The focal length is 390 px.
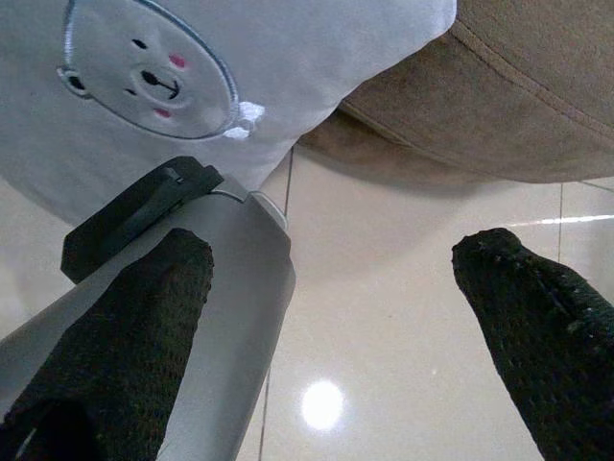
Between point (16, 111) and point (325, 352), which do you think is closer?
point (16, 111)

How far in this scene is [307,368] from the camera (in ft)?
1.750

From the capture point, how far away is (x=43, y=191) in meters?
0.299

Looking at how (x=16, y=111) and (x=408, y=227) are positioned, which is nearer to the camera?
(x=16, y=111)

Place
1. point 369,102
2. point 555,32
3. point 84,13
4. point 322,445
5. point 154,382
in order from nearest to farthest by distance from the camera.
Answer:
point 154,382 → point 84,13 → point 555,32 → point 369,102 → point 322,445

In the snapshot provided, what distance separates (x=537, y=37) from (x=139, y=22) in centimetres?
19.8

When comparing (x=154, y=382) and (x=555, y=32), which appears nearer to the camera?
(x=154, y=382)

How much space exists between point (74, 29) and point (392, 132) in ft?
0.816

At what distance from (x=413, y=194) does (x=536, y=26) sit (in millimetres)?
403

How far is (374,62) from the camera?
0.174 metres

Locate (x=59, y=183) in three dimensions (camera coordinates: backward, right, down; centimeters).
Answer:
(-28.1, -18.1, -2.9)

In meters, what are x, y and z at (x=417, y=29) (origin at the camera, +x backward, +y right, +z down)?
(-0.162, 0.045, -0.081)

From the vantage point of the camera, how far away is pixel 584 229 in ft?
2.529

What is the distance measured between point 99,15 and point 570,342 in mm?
179

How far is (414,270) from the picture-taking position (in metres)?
0.596

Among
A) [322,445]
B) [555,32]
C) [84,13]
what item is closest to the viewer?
[84,13]

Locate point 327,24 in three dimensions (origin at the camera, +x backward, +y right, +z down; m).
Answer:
(-0.153, 0.007, -0.078)

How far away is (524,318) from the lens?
0.247 feet

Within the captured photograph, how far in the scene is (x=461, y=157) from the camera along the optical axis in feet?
1.115

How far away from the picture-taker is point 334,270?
552mm

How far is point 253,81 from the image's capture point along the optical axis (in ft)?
0.564

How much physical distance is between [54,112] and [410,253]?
494mm

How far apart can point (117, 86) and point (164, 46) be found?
39 mm
